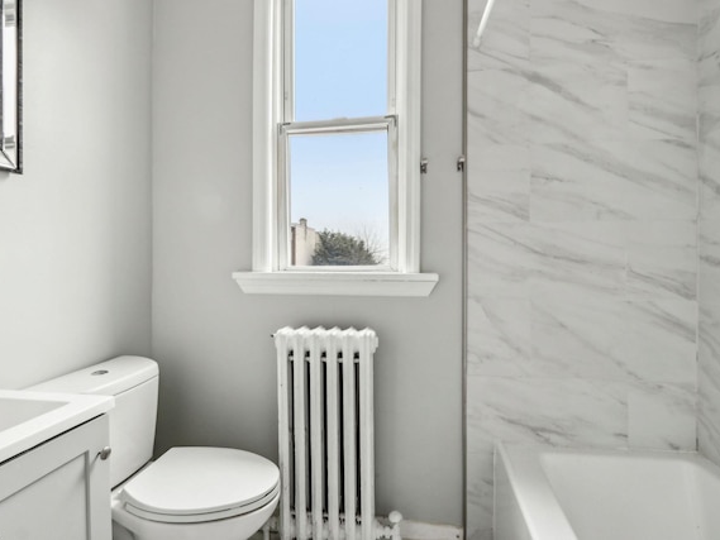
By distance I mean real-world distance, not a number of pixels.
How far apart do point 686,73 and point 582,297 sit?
846 millimetres

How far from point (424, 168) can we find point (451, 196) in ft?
0.48

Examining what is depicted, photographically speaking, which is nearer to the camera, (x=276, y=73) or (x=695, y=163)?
(x=695, y=163)

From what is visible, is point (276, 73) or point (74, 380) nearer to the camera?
point (74, 380)

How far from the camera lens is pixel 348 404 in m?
1.56

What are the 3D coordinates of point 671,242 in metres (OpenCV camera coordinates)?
(1.08, -0.10, 1.49)

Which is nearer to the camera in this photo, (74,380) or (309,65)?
(74,380)

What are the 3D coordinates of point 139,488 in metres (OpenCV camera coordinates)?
(-0.65, 0.65, 1.31)

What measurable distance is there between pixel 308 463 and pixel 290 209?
1020 mm

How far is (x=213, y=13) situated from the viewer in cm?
182

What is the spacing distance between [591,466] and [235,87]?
6.40 ft

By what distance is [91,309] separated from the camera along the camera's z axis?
159cm

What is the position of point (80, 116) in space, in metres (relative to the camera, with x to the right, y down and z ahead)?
(-0.97, -0.53, 1.54)

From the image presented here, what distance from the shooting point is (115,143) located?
1693mm

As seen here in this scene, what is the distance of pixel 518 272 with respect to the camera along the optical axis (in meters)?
1.58

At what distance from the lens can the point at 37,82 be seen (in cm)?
138

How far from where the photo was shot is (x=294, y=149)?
1.86 metres

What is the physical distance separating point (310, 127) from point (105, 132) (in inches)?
30.1

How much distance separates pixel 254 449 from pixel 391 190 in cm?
120

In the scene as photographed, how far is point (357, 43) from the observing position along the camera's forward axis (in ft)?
5.86

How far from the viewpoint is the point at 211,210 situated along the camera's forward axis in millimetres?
1836
